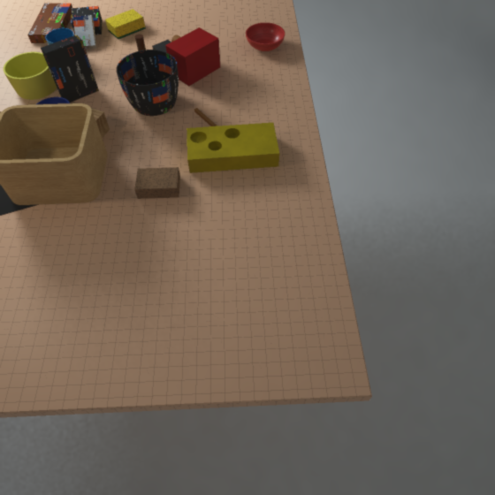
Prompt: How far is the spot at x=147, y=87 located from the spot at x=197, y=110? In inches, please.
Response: About 6 in.

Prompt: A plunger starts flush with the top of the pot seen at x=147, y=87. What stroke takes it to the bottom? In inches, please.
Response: About 4 in.

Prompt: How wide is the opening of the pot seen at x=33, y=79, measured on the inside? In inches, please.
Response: About 4 in.

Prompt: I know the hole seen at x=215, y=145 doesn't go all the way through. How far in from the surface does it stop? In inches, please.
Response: About 1 in.

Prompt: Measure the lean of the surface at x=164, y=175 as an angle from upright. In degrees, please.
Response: About 90 deg.

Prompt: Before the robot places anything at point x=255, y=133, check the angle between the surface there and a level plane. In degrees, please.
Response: About 0 deg.

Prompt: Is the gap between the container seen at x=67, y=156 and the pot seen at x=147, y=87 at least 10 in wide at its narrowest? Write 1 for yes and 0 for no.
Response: 0

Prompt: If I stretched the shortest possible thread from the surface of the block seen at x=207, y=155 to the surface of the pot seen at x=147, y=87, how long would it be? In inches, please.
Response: About 4 in.

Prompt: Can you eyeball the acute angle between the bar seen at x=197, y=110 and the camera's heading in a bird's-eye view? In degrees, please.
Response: About 38 deg.

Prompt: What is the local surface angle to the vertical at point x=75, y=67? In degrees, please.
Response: About 0 deg.

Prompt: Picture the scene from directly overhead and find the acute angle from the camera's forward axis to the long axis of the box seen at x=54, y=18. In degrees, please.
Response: About 1 deg.

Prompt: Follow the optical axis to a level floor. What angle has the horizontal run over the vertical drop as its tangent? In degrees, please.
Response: About 34 deg.

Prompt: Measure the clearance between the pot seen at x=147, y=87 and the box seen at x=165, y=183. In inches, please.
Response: About 8 in.

